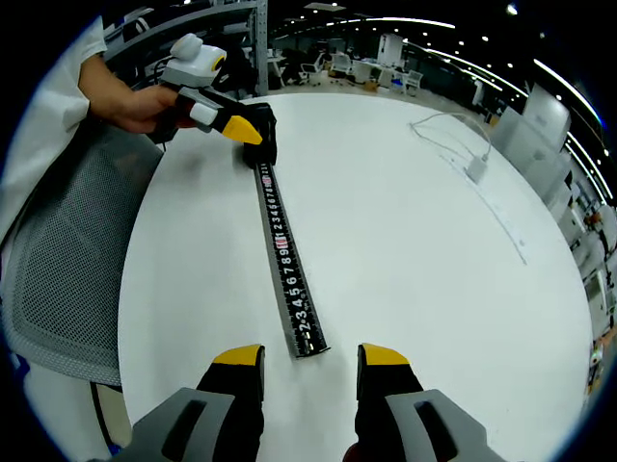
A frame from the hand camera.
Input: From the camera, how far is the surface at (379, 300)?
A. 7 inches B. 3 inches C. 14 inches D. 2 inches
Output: A
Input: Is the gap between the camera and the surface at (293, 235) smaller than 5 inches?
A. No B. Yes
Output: A
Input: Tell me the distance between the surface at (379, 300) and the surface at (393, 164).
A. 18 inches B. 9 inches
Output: B
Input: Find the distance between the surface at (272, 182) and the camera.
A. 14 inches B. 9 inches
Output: B
